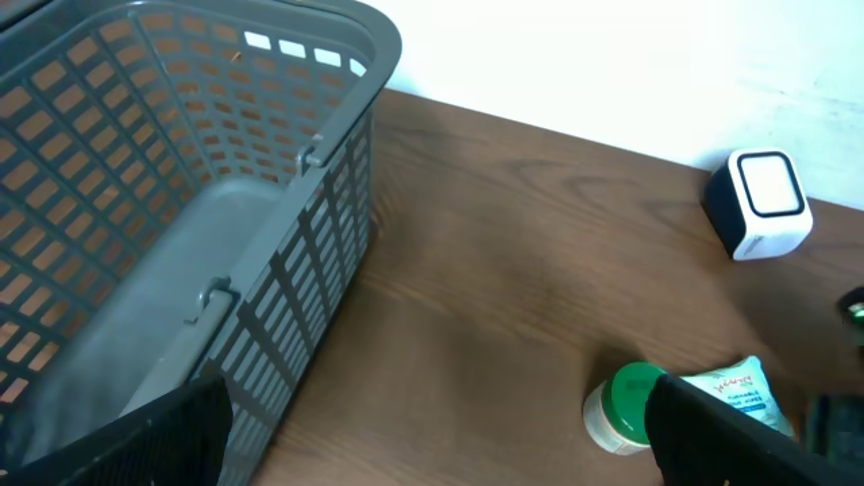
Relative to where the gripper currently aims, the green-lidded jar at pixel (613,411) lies 6 in to the right and 9 in down.
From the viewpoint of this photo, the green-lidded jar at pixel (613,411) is 15 in away.
